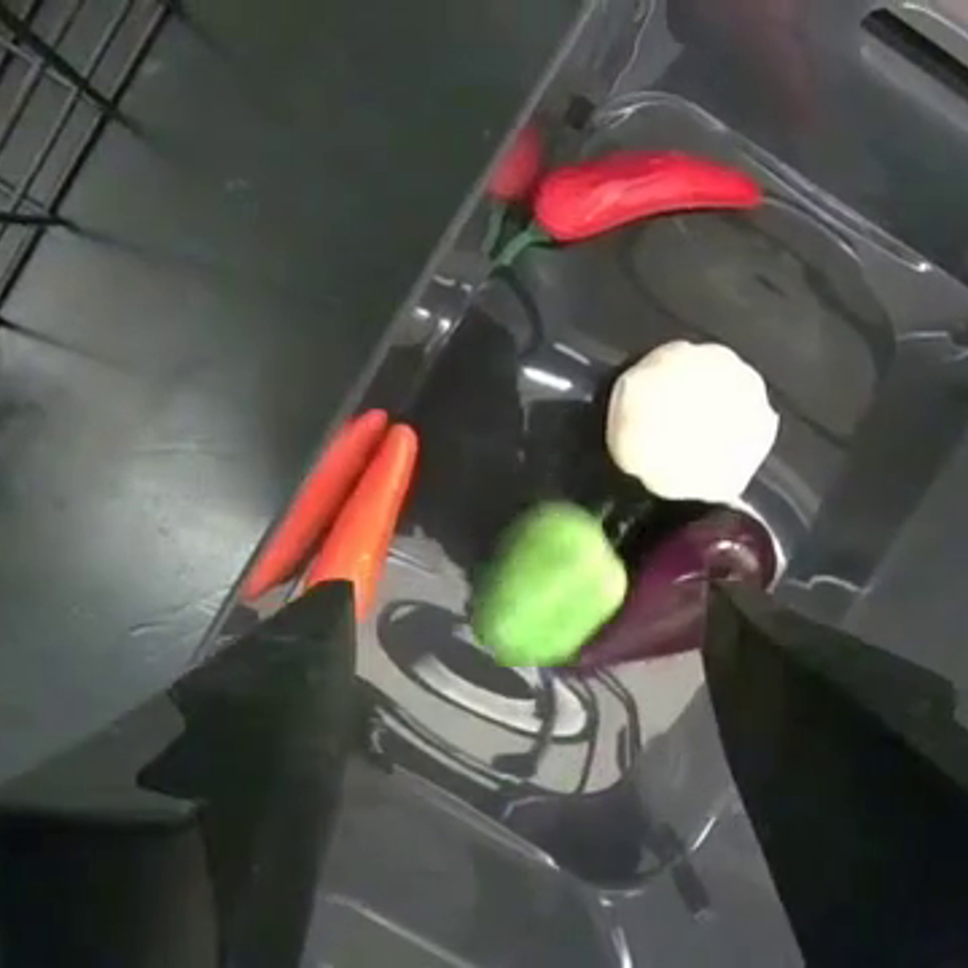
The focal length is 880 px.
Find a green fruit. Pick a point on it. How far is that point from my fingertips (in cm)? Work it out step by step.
Where the fingertips would meet: pixel (555, 630), depth ≈ 10.9 cm
Green fruit: pixel (555, 582), depth ≈ 19.3 cm
Forward = object depth - fingertip depth = 19.3 - 10.9 = 8.4 cm
Right of the fingertips ≈ 0.8 cm
Down from the fingertips ≈ 0.4 cm
Straight-line distance = √(forward² + right² + down²) = √(8.4² + 0.8² + 0.4²) = 8.4 cm
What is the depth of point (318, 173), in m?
0.214
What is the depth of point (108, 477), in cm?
22.0
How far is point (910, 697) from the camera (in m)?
0.074
